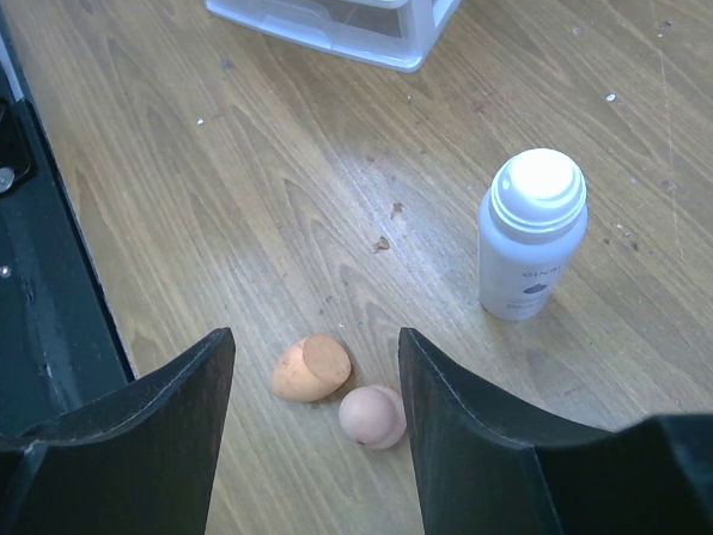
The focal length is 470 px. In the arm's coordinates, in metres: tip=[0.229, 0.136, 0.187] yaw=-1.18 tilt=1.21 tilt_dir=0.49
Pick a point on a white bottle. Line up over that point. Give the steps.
White bottle: at (534, 212)
Going straight down, the gripper lands at: (390, 385)
Error right in the picture ≈ 0.075 m
Error up in the picture ≈ 0.045 m
Picture right, in the arm's axes = (cos(yaw), sin(yaw)) = (cos(-1.18), sin(-1.18)) = (0.381, -0.925)
Picture up, in the arm's axes = (-sin(yaw), cos(yaw)) = (0.925, 0.381)
Move = error right * picture right + error up * picture up = 0.075 * (0.381, -0.925) + 0.045 * (0.925, 0.381) = (0.070, -0.052) m
New position = tip + move = (0.229, 0.136) + (0.070, -0.052) = (0.299, 0.084) m
Distance to move = sqrt(0.070^2 + (-0.052)^2) = 0.087 m
Lined up to begin with (within 0.02 m)? 0.087 >= 0.02, so no
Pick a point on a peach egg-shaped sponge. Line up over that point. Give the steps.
Peach egg-shaped sponge: at (315, 365)
Going straight down, the gripper lands at: (390, 385)
Error right in the picture ≈ -0.044 m
Error up in the picture ≈ 0.013 m
Picture right, in the arm's axes = (cos(yaw), sin(yaw)) = (cos(-1.18), sin(-1.18)) = (0.381, -0.925)
Picture up, in the arm's axes = (-sin(yaw), cos(yaw)) = (0.925, 0.381)
Move = error right * picture right + error up * picture up = -0.044 * (0.381, -0.925) + 0.013 * (0.925, 0.381) = (-0.005, 0.046) m
New position = tip + move = (0.229, 0.136) + (-0.005, 0.046) = (0.224, 0.182) m
Distance to move = sqrt((-0.005)^2 + 0.046^2) = 0.046 m
Lined up to begin with (within 0.02 m)? 0.046 >= 0.02, so no
